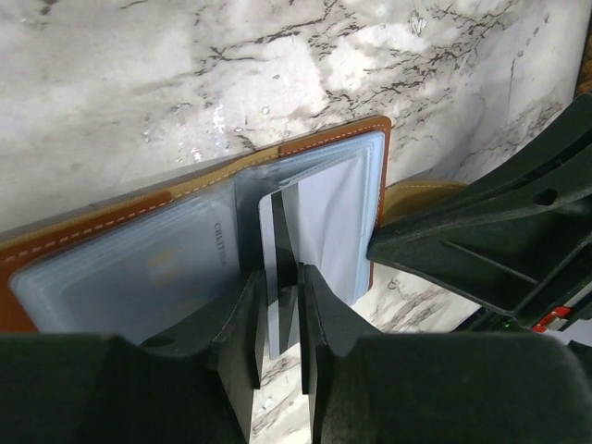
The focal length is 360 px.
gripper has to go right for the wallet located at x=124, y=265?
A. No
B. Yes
A. No
